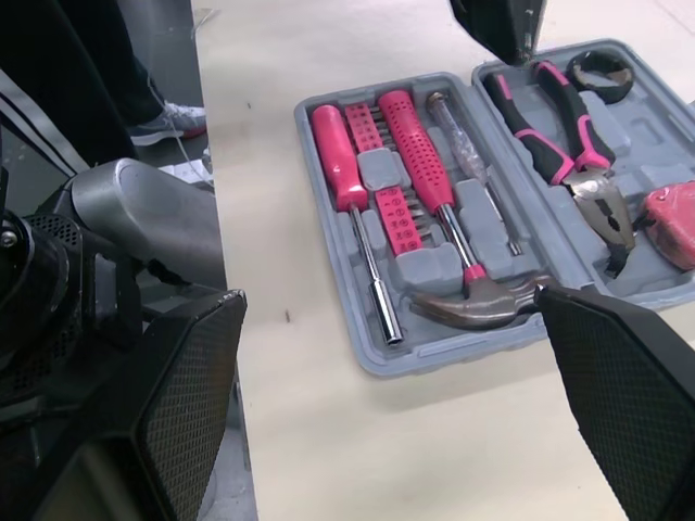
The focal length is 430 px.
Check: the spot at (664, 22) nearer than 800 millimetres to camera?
Yep
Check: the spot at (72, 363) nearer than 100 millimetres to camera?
Nope
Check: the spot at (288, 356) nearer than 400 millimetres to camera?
Yep
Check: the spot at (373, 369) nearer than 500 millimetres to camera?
Yep
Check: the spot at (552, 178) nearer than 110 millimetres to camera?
Nope
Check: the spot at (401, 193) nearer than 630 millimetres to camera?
Yep
